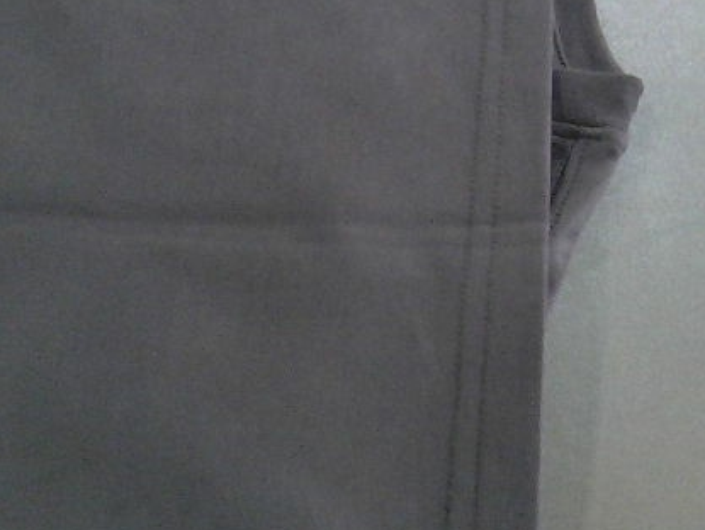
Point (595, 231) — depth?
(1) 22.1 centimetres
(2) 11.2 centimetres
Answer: 1
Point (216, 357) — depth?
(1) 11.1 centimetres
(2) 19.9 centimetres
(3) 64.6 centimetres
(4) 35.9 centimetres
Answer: 2
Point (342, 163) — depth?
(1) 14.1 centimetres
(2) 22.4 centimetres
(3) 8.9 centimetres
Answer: 2
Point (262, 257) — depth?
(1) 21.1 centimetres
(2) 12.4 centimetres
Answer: 1
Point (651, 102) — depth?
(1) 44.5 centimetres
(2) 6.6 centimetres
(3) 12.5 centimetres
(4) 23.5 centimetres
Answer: 4
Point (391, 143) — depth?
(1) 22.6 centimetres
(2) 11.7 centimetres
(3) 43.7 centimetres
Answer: 1
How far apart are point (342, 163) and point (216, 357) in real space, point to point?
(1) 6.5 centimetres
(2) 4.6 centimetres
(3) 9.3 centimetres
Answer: 1
